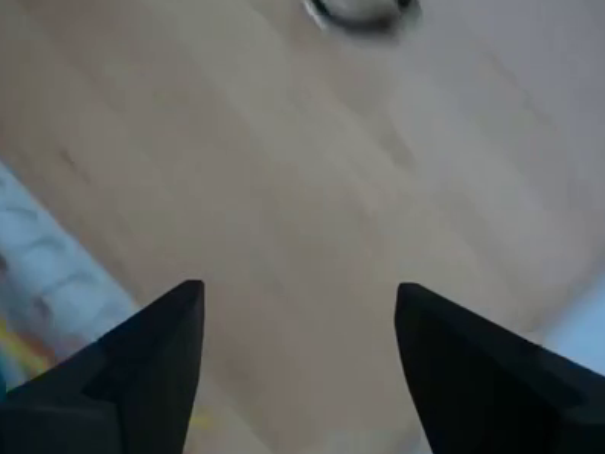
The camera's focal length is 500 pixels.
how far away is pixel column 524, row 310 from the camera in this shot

Around 9.7 inches

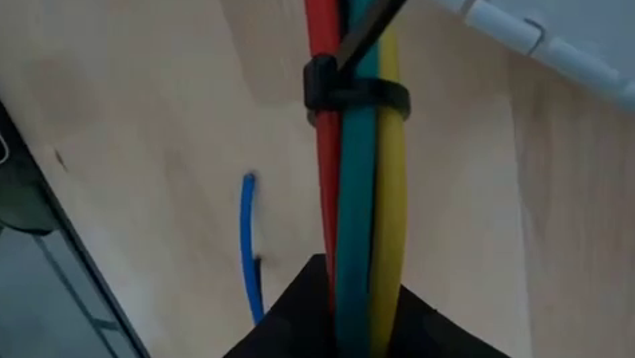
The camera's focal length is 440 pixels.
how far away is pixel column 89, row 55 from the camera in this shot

Around 7.5 inches

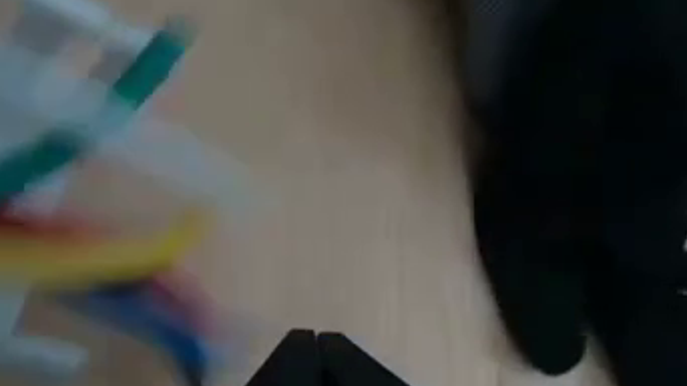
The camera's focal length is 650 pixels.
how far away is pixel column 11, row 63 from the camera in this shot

Around 5.0 inches

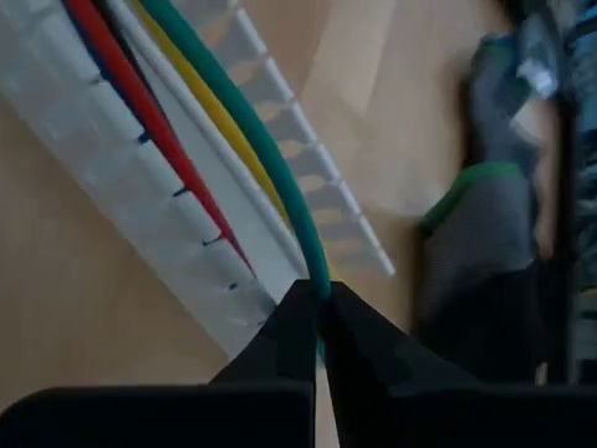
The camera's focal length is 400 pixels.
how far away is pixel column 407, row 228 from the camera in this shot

Around 8.6 inches

